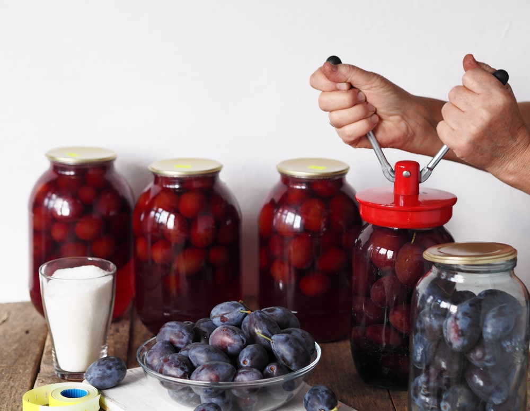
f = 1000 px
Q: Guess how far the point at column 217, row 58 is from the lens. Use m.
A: It's 1.301 metres away.
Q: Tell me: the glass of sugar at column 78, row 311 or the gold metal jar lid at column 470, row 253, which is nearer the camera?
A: The gold metal jar lid.
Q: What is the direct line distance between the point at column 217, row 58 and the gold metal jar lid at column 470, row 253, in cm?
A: I'd say 51.9 centimetres.
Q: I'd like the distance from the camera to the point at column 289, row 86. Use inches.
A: It's roughly 51.5 inches from the lens.
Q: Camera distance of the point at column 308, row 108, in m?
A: 1.315 metres.
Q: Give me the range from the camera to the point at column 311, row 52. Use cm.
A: Roughly 129.8 centimetres.
